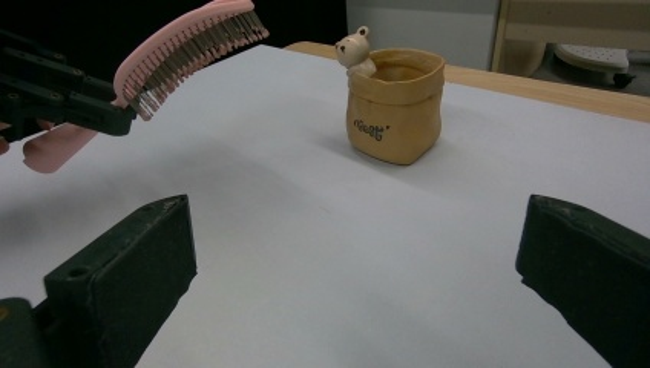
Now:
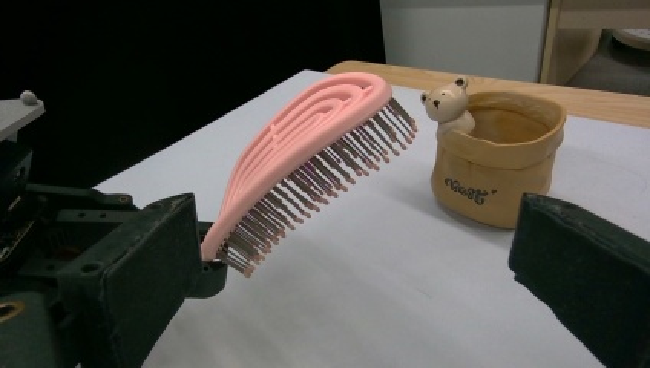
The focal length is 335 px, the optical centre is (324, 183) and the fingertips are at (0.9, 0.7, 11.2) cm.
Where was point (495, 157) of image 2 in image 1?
[386, 94]
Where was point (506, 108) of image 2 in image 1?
[407, 64]
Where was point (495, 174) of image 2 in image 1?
[388, 110]
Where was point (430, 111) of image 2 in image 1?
[339, 57]
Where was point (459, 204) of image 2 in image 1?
[364, 143]
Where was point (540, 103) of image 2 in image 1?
[430, 58]
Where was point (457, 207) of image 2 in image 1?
[364, 147]
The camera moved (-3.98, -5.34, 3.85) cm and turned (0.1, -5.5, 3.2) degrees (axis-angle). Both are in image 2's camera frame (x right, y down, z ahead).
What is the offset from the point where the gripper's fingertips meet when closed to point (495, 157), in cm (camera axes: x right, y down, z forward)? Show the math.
Same point in image 1: (386, 94)
Lens distortion: small
Without the rotation = (386, 94) rotated by (-0.1, 5.5, -3.2) degrees = (415, 88)
Disparity in x = 415 − 495 = -80 px
Pixels from centre = 415 − 324 = 91 px
Depth = (focal length × move right − pixels from centre × move ahead) / disparity = (335 × (-3.98) − 91 × 3.85) / (-80) = (-1333.3 − 350.35) / (-80) = -1683.65 / (-80) = 21.0 cm
Right of the camera ≈ 10.9 cm
Down from the camera ≈ -1.7 cm
Offset = (right, down, depth) − fingertips = (10.9, -1.7, 21.0) − (0.9, 0.7, 11.2) = (10.0, -2.4, 9.8) cm
Would the fingertips close on that exact spot? no
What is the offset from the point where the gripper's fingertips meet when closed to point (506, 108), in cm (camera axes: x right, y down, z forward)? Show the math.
Same point in image 1: (407, 64)
Lens distortion: small
Without the rotation = (407, 64) rotated by (-0.1, 5.5, -3.2) degrees = (435, 56)
Disparity in x = 435 − 506 = -71 px
Pixels from centre = 435 − 324 = 111 px
Depth = (focal length × move right − pixels from centre × move ahead) / disparity = (335 × (-3.98) − 111 × 3.85) / (-71) = (-1333.3 − 427.35) / (-71) = -1760.65 / (-71) = 24.8 cm
Right of the camera ≈ 13.6 cm
Down from the camera ≈ -5.7 cm
Offset = (right, down, depth) − fingertips = (13.6, -5.7, 24.8) − (0.9, 0.7, 11.2) = (12.7, -6.4, 13.6) cm
Would the fingertips close on that exact spot? no
